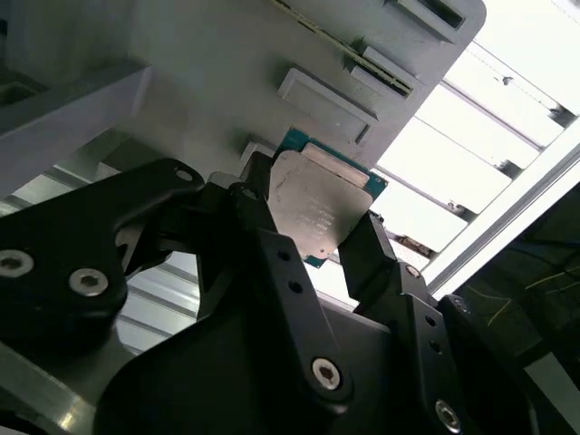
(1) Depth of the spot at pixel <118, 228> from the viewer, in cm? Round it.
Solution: 8 cm.
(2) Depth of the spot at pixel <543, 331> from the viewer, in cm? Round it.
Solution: 124 cm.
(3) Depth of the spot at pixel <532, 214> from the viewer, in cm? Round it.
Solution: 24 cm.
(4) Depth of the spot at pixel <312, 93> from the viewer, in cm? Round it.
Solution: 19 cm.
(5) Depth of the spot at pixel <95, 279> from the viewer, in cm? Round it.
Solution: 6 cm.
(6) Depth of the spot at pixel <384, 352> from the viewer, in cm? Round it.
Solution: 9 cm.
